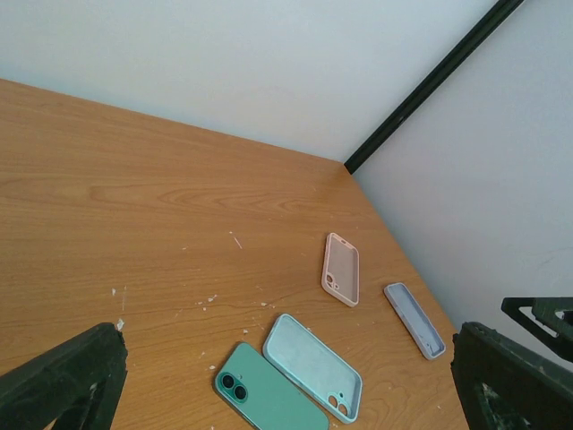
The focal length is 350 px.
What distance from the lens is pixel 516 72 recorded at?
74.8cm

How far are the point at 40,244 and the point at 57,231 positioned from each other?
0.080 ft

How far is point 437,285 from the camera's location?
838 mm

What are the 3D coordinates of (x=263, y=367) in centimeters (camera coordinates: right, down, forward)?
(-2.4, 18.2, 41.9)

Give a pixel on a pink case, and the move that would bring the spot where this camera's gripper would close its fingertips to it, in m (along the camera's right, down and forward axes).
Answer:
[341, 269], offset (0.106, 0.064, 0.558)

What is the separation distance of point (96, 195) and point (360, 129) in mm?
694

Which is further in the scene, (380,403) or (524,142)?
(524,142)

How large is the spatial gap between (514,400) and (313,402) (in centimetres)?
41.8

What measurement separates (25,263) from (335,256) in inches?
18.91

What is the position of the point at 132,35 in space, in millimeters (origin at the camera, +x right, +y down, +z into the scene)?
(-223, -267, 514)

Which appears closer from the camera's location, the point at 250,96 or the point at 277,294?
the point at 277,294

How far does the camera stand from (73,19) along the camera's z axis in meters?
0.466

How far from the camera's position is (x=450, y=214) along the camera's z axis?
829 mm

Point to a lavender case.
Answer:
(414, 319)

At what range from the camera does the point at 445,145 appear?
2.790ft

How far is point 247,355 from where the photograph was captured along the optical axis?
0.418 metres

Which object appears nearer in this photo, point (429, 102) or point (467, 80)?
point (467, 80)

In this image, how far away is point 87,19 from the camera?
0.473 meters

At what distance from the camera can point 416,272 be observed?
83.1 centimetres
